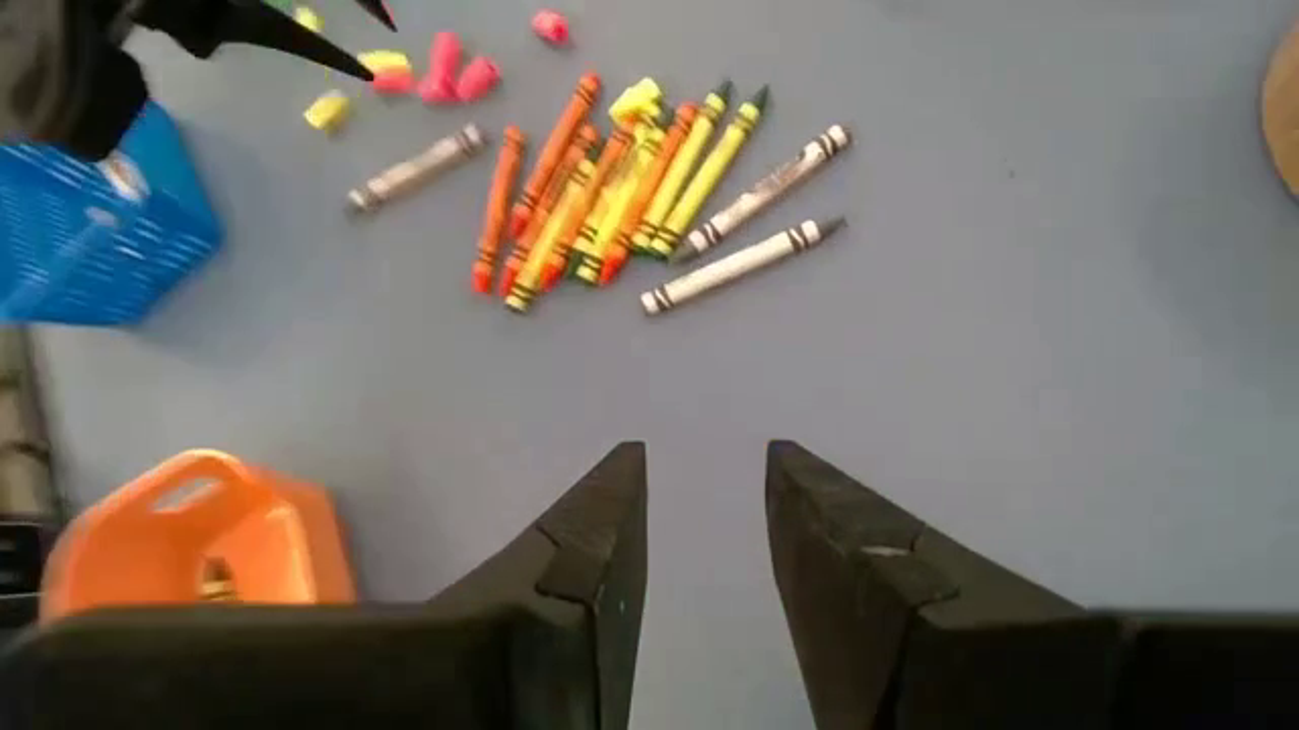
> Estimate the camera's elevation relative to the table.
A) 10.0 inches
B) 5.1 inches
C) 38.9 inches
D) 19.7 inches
A
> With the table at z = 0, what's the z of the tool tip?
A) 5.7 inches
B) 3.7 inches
A
